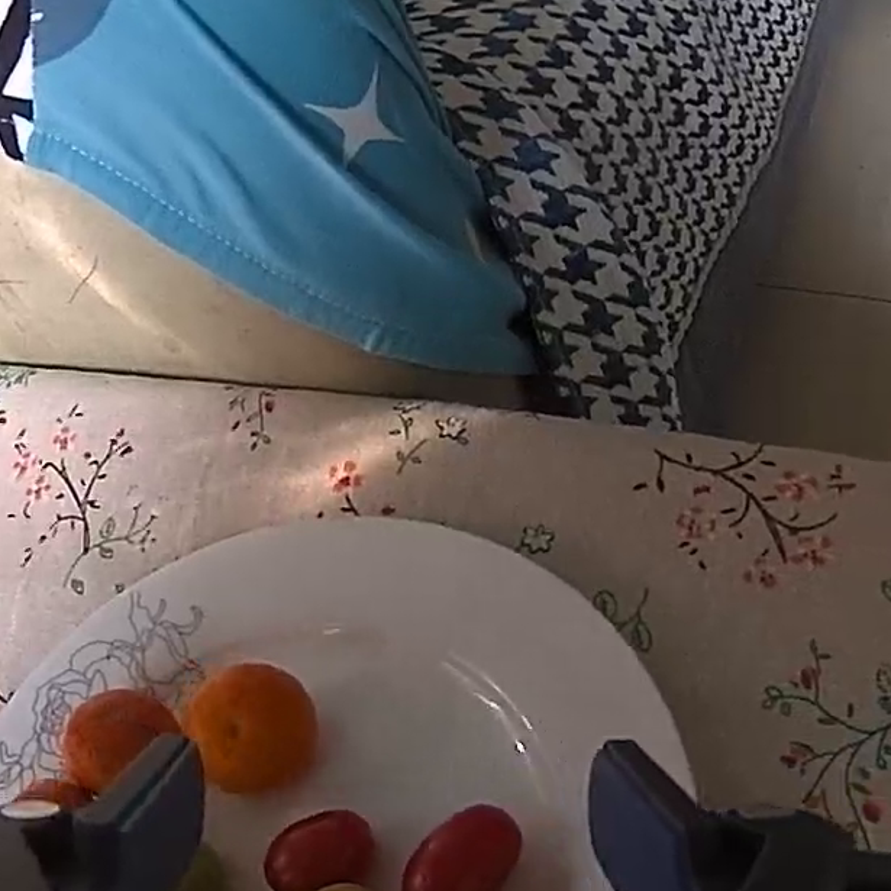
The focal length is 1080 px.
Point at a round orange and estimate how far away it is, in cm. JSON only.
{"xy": [248, 720], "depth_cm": 25.6}
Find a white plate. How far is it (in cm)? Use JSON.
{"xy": [458, 674], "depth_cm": 26.9}
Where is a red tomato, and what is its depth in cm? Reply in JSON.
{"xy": [465, 858], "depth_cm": 22.5}
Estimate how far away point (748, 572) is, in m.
0.27
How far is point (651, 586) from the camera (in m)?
0.27
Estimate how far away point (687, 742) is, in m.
0.24
